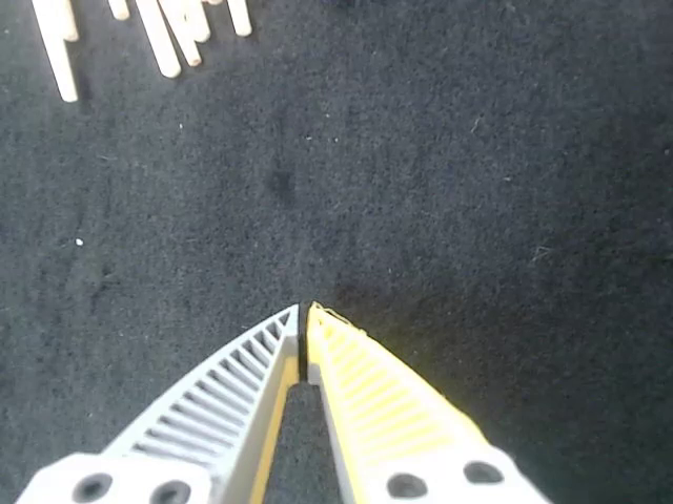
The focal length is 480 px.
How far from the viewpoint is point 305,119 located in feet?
0.511

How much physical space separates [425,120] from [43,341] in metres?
0.148

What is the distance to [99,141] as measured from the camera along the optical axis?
16.6 centimetres

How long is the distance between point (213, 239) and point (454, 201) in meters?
0.078

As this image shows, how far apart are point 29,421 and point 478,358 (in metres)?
0.151

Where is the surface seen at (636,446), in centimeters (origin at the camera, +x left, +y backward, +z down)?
(-9.1, -13.8, 5.8)

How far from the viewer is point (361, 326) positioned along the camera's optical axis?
15.0cm

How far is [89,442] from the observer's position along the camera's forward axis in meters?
0.159

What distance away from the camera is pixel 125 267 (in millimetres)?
161

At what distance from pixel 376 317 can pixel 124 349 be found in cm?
8.4

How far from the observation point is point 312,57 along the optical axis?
0.157m

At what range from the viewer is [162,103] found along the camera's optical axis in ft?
0.535

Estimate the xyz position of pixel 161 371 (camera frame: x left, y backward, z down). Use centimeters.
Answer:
(5.4, -15.7, 4.1)

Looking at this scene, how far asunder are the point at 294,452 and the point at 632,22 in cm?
16.7

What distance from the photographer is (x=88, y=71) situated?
16.8cm

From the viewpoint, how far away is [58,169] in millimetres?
167

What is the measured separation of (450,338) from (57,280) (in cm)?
13.3

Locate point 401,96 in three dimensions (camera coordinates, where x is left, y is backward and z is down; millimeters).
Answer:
(-24, -152, -48)
